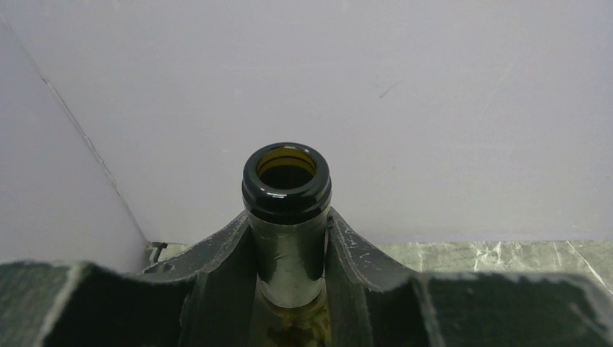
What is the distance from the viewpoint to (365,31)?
0.821ft

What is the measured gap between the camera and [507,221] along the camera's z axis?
15.26 inches

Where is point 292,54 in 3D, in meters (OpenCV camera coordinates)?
(-0.011, -0.103, 0.265)

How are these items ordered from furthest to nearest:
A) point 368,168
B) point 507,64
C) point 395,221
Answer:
point 395,221, point 368,168, point 507,64

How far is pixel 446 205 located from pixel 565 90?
16.3 cm

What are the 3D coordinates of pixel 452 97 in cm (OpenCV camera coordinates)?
(13.5, -7.1, 28.6)

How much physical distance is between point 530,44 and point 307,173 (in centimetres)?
25.0

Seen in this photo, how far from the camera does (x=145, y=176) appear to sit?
0.370 metres

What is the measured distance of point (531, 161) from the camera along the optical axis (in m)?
0.330

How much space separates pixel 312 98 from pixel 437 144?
13.8 centimetres

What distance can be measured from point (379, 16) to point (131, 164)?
305 mm

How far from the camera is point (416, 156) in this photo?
332 millimetres

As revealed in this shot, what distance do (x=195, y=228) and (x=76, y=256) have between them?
0.452ft

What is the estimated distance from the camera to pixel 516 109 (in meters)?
0.291

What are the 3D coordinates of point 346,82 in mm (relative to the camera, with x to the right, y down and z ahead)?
(37, -84, 280)

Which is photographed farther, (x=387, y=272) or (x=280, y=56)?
(x=280, y=56)

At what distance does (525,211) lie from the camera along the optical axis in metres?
0.376

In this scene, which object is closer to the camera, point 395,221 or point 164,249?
point 395,221

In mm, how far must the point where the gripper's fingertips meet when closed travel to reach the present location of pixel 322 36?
169

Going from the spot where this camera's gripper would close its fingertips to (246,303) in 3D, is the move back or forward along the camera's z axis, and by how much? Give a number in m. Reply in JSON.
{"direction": "back", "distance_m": 0.036}

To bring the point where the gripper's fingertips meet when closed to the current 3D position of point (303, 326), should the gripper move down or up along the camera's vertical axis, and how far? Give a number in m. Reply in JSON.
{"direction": "down", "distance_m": 0.053}

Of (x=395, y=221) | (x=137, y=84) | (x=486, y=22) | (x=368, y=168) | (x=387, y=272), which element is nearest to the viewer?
(x=387, y=272)

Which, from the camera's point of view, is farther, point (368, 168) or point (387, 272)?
point (368, 168)

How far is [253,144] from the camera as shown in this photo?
1.084ft

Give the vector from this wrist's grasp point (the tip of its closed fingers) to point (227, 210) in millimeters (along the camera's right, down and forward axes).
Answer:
(-94, 27, 249)

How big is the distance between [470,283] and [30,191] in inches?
13.84

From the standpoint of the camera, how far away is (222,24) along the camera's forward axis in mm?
251
